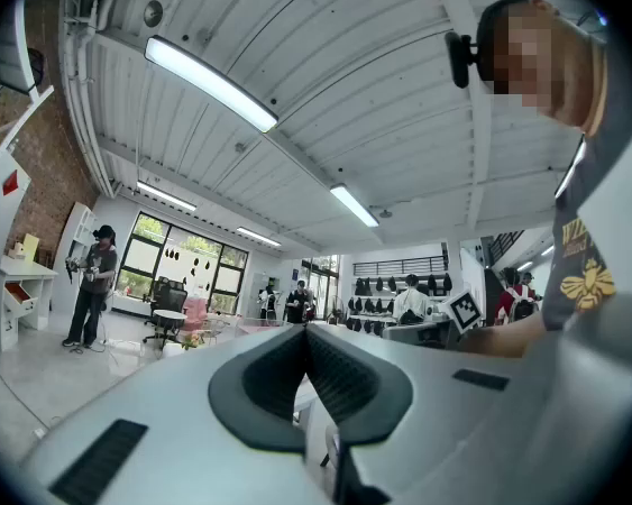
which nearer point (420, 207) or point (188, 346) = point (188, 346)
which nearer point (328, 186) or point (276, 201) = point (328, 186)
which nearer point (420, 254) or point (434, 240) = point (434, 240)
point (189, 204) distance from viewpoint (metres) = 2.59
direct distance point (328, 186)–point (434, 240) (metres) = 2.74
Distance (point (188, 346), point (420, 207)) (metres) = 3.42
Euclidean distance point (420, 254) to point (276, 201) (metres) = 6.21
